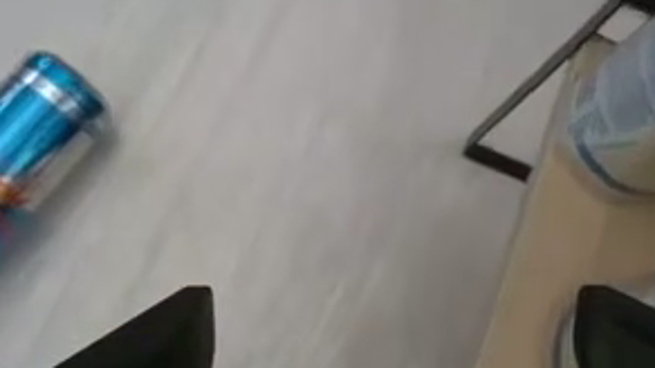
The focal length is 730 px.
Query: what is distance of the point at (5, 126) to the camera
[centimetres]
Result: 33.0cm.
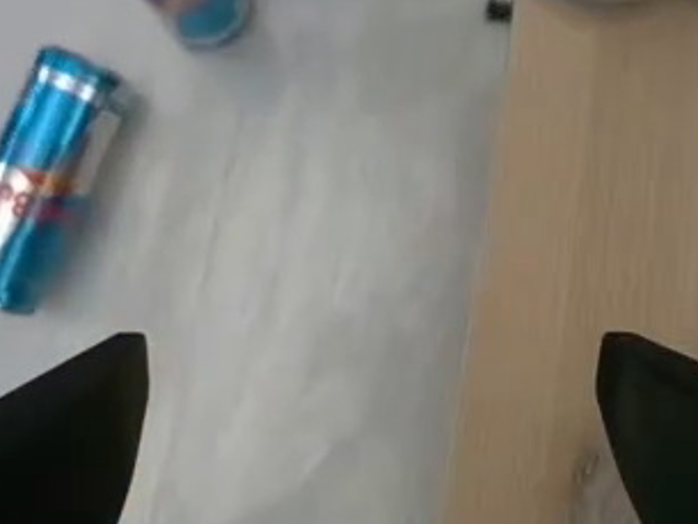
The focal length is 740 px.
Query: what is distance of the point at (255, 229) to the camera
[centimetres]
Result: 39.4cm.
